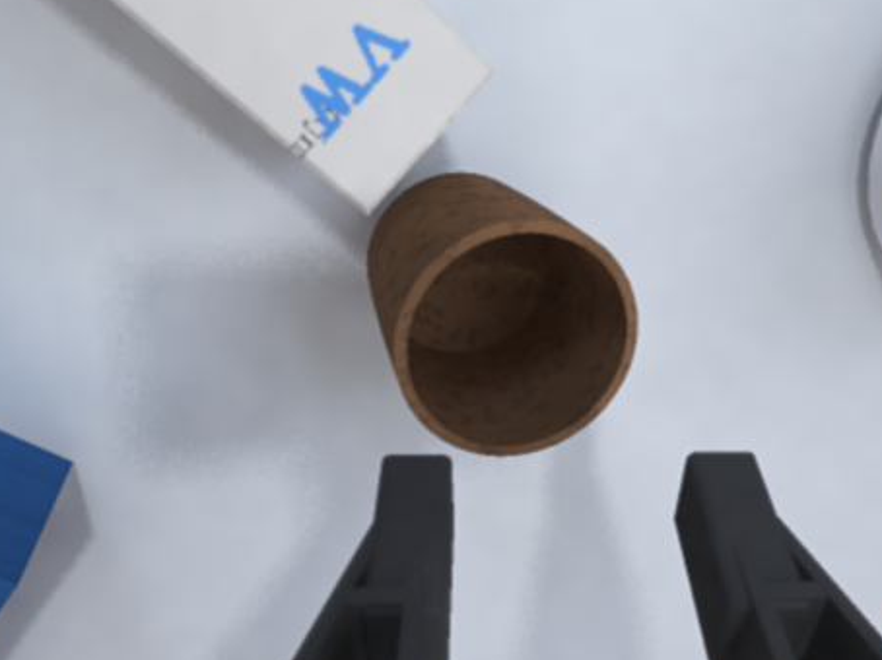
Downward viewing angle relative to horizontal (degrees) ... 66 degrees
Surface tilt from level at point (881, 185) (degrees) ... 90 degrees
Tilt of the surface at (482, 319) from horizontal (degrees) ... 0 degrees
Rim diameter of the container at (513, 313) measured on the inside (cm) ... 3.7 cm
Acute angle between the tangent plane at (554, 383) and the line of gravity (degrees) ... 0 degrees
